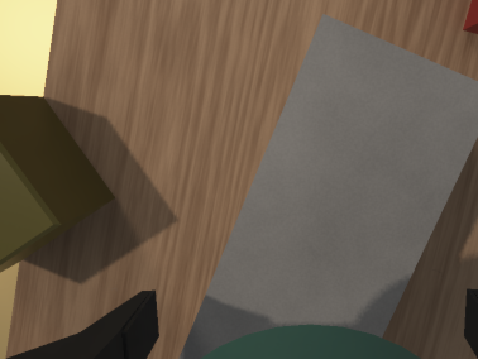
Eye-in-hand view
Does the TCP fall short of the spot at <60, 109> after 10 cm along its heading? No
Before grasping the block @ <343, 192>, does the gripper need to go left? No
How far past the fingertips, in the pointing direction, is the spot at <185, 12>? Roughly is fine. Something like 8 cm.
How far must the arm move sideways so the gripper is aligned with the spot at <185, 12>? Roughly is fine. Maybe 5 cm left.
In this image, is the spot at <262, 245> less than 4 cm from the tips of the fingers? Yes
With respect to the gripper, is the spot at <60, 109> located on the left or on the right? Left, judging by the image.
